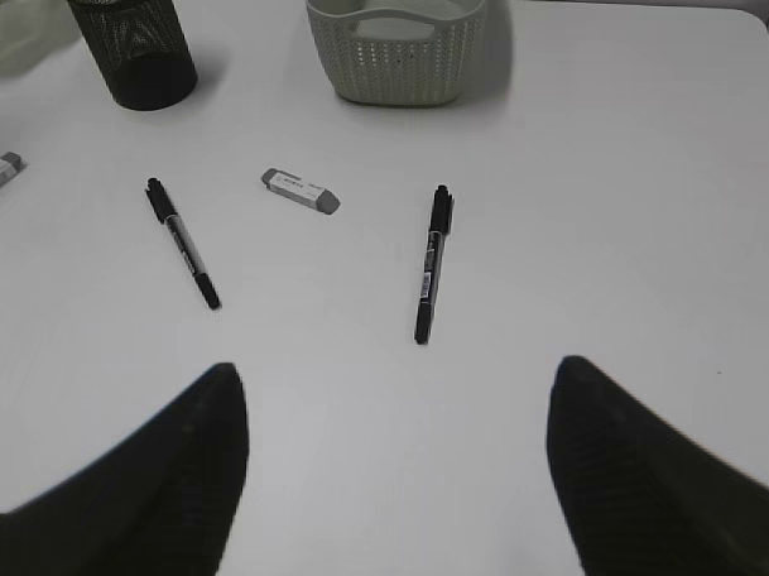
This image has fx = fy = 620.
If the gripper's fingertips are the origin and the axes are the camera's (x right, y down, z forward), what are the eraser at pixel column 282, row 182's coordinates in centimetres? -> (-9.5, -10.1, 35.7)
